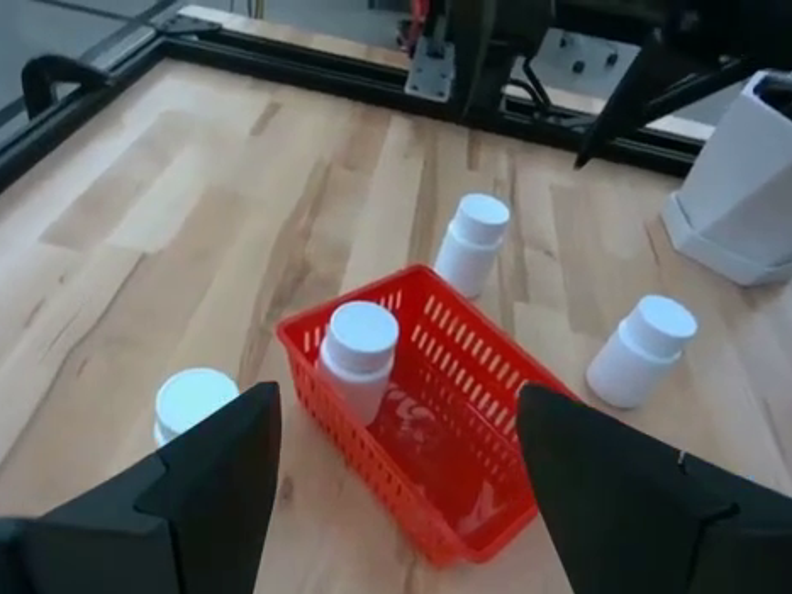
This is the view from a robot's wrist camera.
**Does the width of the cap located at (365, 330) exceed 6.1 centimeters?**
no

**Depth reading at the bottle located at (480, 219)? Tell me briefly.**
About 37.2 centimeters.

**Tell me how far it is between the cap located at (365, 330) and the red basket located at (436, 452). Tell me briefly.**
Looks like 9.2 centimeters.

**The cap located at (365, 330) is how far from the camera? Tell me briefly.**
About 28.0 centimeters.

